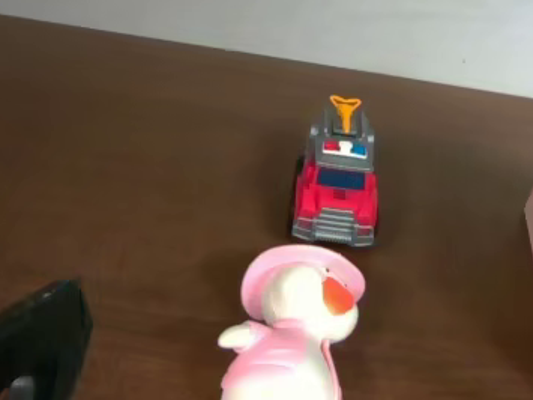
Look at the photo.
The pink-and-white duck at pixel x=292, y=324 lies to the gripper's left.
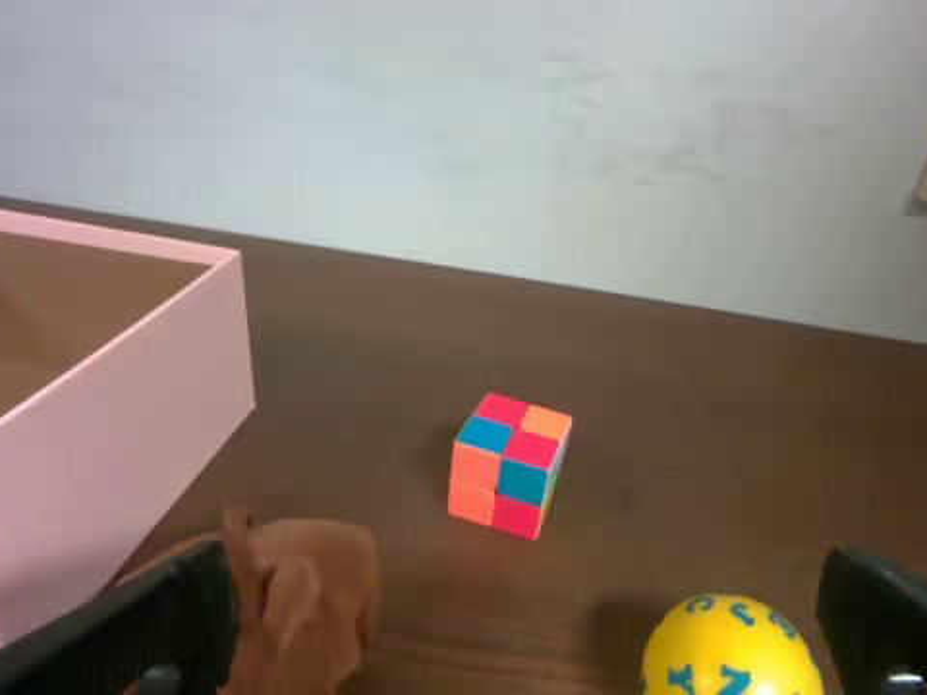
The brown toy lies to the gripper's left.
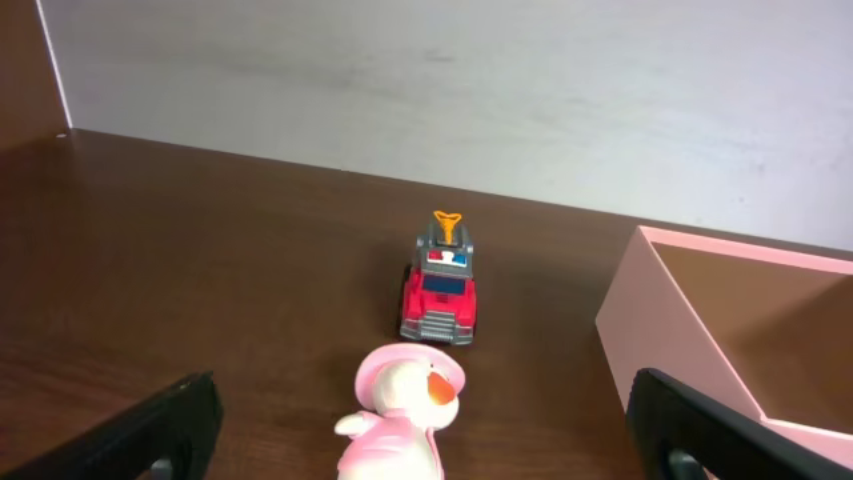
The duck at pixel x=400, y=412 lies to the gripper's left.
